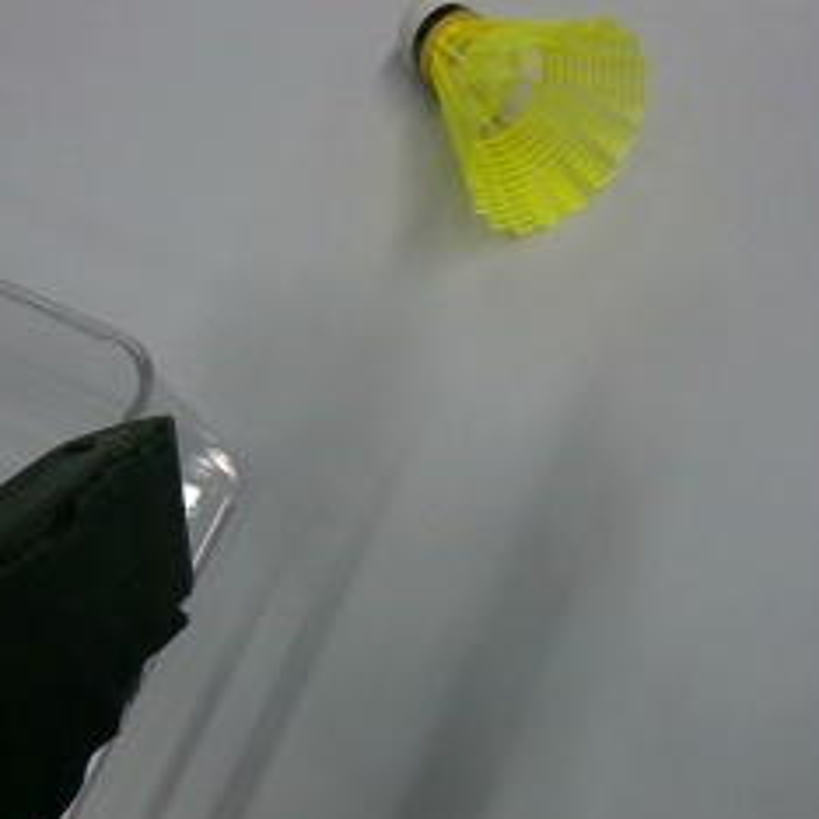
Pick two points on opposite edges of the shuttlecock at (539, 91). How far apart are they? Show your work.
True size ≈ 6.1 cm
Edges: (446, 132), (639, 48)
Apparent size = sqrt((639 - 446)^2 + (132 - 48)^2) = 210 px
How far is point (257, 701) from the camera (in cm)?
19.9
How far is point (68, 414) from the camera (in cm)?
22.0
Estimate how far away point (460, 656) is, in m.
0.20
